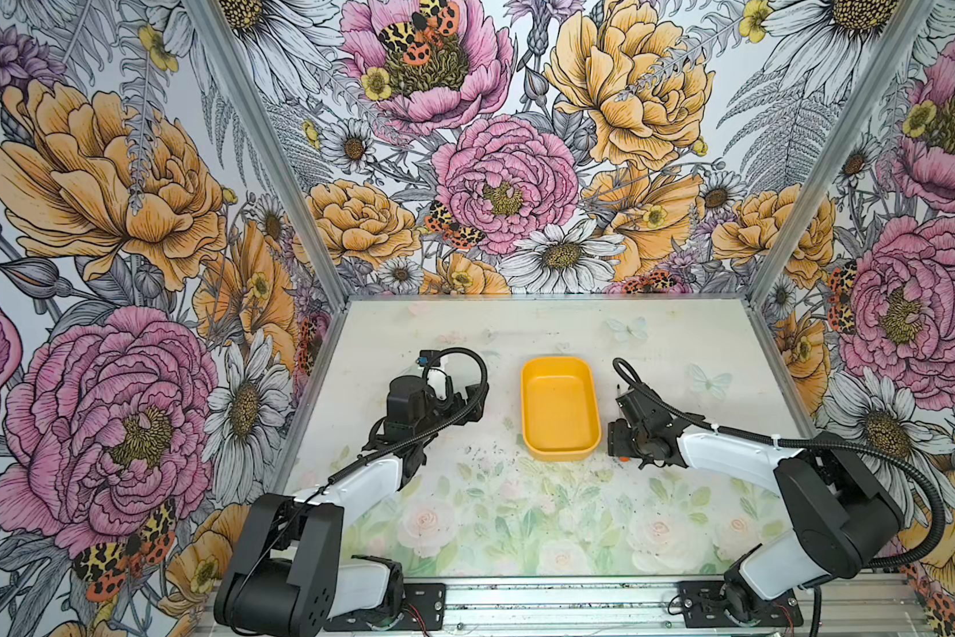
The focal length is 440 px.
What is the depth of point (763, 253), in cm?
117.8
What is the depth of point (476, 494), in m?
0.89
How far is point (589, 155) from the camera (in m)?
0.96
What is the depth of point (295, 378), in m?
1.06
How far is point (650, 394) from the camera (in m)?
0.75
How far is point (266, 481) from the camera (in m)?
0.93
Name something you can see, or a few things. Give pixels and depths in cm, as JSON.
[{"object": "aluminium front rail", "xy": [535, 606], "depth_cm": 76.9}, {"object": "yellow plastic bin", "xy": [560, 416], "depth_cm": 99.6}]
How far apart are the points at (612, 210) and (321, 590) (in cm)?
93.8
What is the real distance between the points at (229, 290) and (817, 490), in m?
0.97
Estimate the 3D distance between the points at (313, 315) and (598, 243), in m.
0.77
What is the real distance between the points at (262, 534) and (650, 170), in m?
0.97
